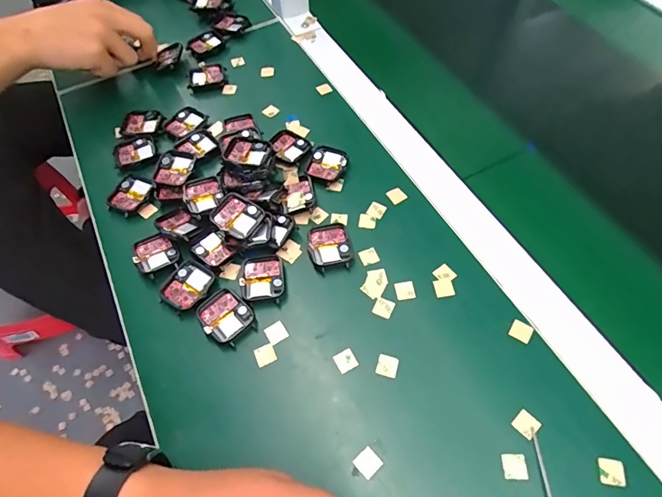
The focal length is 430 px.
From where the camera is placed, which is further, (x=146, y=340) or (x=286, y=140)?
(x=286, y=140)

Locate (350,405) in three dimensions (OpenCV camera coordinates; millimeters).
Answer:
(15, 119, 324)

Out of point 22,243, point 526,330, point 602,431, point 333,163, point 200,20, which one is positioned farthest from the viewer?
point 22,243

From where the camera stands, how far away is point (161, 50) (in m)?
0.542

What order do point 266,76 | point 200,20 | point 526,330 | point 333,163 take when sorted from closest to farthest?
point 526,330 → point 333,163 → point 266,76 → point 200,20

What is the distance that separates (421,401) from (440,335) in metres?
0.055

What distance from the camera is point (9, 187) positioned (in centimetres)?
74.1

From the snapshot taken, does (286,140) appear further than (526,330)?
Yes

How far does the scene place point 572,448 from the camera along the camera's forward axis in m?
0.301

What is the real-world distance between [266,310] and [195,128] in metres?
0.234

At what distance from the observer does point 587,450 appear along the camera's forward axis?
11.82 inches

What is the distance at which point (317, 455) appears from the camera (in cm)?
30.9

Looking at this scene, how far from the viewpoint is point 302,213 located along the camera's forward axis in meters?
0.410

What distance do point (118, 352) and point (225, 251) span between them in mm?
882

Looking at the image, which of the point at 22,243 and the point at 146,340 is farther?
the point at 22,243

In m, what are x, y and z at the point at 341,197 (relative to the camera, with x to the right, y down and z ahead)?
(0.011, -0.051, 0.429)

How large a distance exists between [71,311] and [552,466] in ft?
2.431

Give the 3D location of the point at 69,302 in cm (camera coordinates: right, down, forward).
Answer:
(-44.2, 9.1, 72.5)

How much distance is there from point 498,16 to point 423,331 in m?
0.691

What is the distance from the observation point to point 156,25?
0.637m

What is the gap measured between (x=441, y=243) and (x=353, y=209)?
3.57 inches

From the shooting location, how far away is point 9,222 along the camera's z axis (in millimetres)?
686

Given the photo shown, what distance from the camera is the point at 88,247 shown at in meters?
0.731
